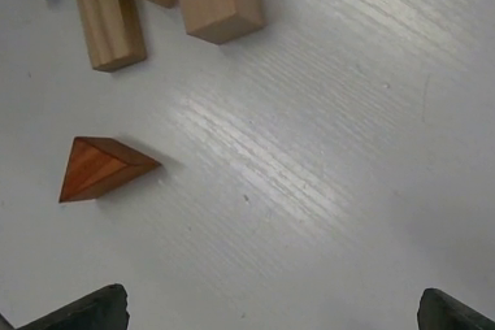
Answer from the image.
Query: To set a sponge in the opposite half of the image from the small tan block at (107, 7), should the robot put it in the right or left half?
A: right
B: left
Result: A: right
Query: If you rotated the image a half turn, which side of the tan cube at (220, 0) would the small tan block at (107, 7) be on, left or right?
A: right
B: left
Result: A: right
